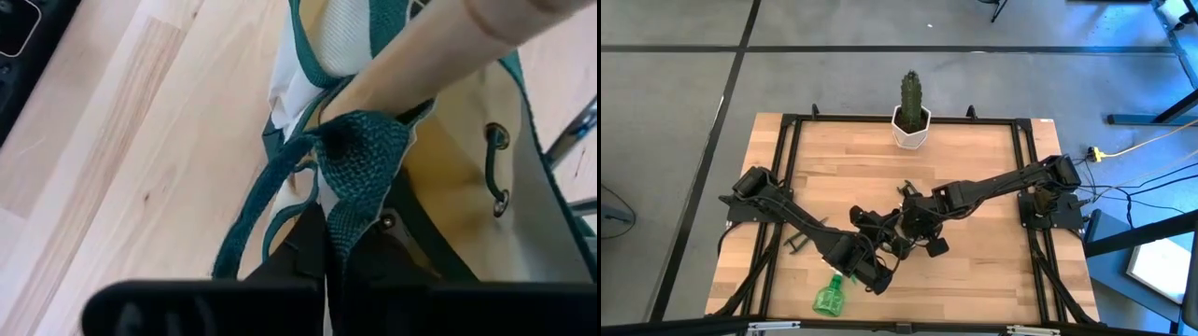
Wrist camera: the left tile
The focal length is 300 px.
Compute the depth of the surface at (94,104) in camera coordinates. 23.2 cm
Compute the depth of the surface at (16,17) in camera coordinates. 21.4 cm
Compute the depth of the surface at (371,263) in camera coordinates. 6.5 cm
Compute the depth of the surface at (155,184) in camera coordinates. 22.3 cm
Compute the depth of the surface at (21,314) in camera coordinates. 21.8 cm
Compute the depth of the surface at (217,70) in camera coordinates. 22.9 cm
